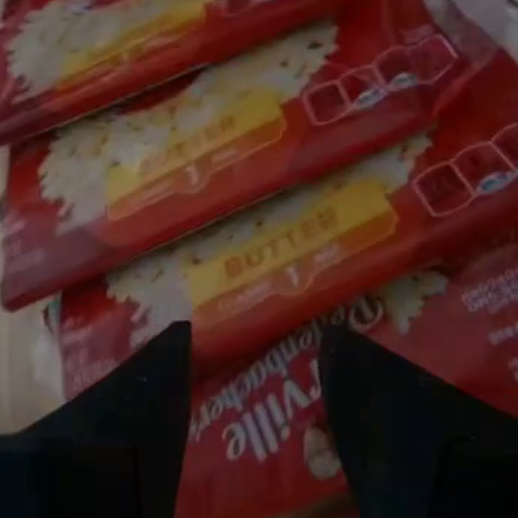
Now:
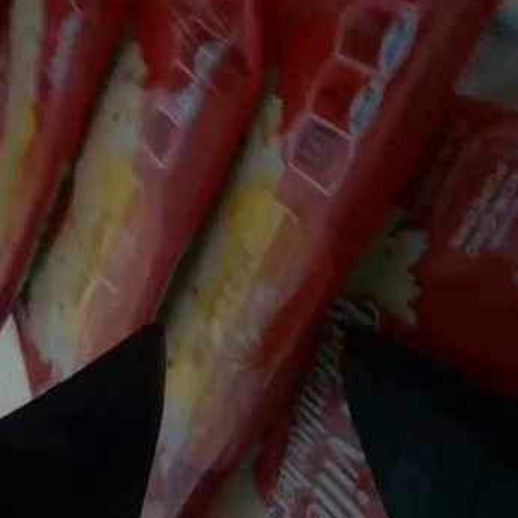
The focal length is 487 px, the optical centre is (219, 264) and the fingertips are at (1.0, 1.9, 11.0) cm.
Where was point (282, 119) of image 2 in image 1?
[423, 153]
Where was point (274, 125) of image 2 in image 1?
[416, 153]
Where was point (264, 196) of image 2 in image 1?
[376, 191]
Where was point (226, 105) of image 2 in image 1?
[394, 118]
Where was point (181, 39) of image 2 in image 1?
[385, 56]
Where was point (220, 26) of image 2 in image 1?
[424, 70]
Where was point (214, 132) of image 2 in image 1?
[374, 129]
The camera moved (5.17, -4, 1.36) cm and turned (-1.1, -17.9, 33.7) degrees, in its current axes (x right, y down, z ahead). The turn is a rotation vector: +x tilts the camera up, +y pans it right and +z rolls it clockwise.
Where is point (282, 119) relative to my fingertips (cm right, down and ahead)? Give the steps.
In image 1: (423, 153)
Lens distortion: small
Corrected for the turn = (423, 153) rotated by (1.1, 17.9, -33.7) degrees = (501, -38)
Disparity in x = 501 − 282 = 219 px
Pixels from centre = 501 − 219 = 282 px
Depth = (focal length × move right − pixels from centre × move ahead) ÷ disparity = (487 × 5.17 − 282 × 1.36) ÷ 219 = (2517.79 − 383.52) ÷ 219 = 2134.27 ÷ 219 = 9.7 cm
Right of the camera = (x − centre x) × depth ÷ focal length = (282 − 219) × 9.7 ÷ 487 = 1.3 cm
Down from the camera = (y − centre y) × depth ÷ focal length = (119 − 264) × 9.7 ÷ 487 = -2.9 cm
From the fingertips = (right, down, depth) − fingertips = (1.3, -2.9, 9.7) − (1.0, 1.9, 11.0) = (0.3, -4.8, -1.3) cm
Between the fingers? no
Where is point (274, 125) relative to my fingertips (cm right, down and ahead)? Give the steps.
In image 1: (416, 153)
Lens distortion: small
Corrected for the turn = (416, 153) rotated by (1.1, 17.9, -33.7) degrees = (493, -32)
Disparity in x = 493 − 274 = 219 px
Pixels from centre = 493 − 219 = 274 px
Depth = (focal length × move right − pixels from centre × move ahead) ÷ disparity = (487 × 5.17 − 274 × 1.36) ÷ 219 = (2517.79 − 372.64) ÷ 219 = 2145.15 ÷ 219 = 9.8 cm
Right of the camera = (x − centre x) × depth ÷ focal length = (274 − 219) × 9.8 ÷ 487 = 1.1 cm
Down from the camera = (y − centre y) × depth ÷ focal length = (125 − 264) × 9.8 ÷ 487 = -2.8 cm
From the fingertips = (right, down, depth) − fingertips = (1.1, -2.8, 9.8) − (1.0, 1.9, 11.0) = (0.1, -4.7, -1.2) cm
Between the fingers? no
